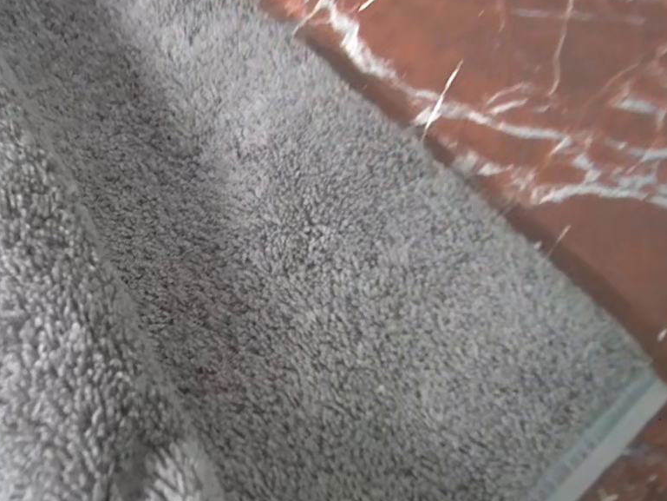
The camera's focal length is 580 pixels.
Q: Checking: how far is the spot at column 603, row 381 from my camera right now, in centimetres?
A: That's 20.3 cm.
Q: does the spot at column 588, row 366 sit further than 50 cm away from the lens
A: no
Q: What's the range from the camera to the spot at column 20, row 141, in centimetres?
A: About 12.8 cm from the camera.
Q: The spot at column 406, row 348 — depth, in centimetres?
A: Somewhere near 20.0 cm.
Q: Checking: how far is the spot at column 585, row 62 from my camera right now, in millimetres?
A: I'd estimate 244 mm.
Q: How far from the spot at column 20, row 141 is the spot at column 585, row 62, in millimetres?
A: Around 203 mm, point to point.
